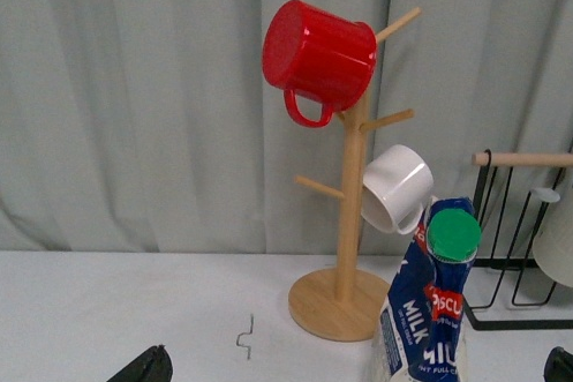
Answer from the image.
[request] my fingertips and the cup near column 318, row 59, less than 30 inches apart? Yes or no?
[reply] Yes.
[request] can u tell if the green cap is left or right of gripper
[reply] Right.
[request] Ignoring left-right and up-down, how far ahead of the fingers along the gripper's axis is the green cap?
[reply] Roughly 6.3 inches.
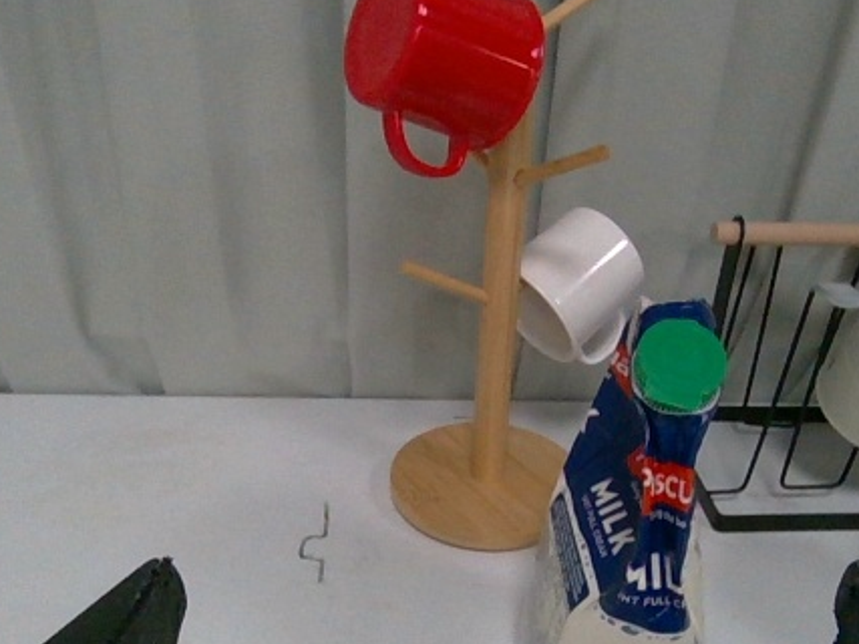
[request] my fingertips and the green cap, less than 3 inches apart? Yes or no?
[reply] No.
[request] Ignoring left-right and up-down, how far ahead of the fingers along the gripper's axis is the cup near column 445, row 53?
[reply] Roughly 11.7 inches.
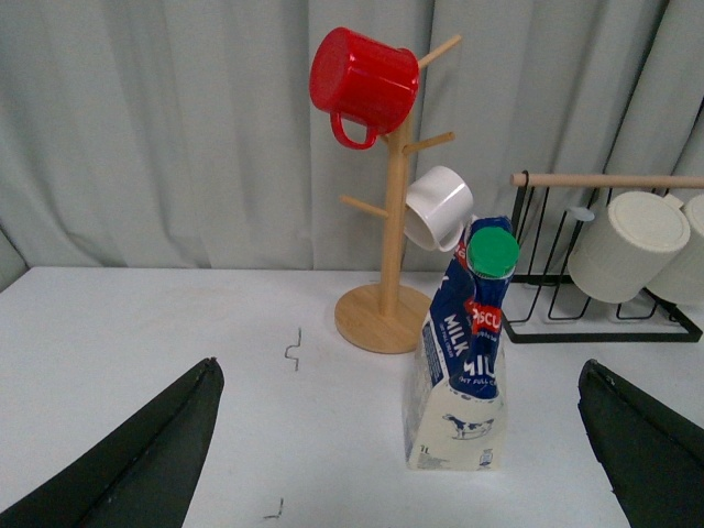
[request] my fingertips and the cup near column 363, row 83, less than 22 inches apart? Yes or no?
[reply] Yes.
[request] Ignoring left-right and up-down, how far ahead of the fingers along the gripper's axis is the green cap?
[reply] Roughly 6.5 inches.
